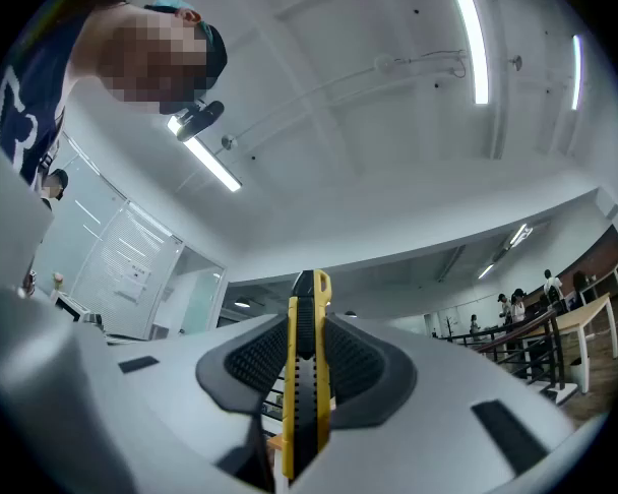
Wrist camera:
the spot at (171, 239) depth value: 6 feet
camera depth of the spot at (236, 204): 10 feet
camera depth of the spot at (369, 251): 6 feet
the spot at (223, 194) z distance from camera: 9 feet
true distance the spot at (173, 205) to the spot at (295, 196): 8 feet
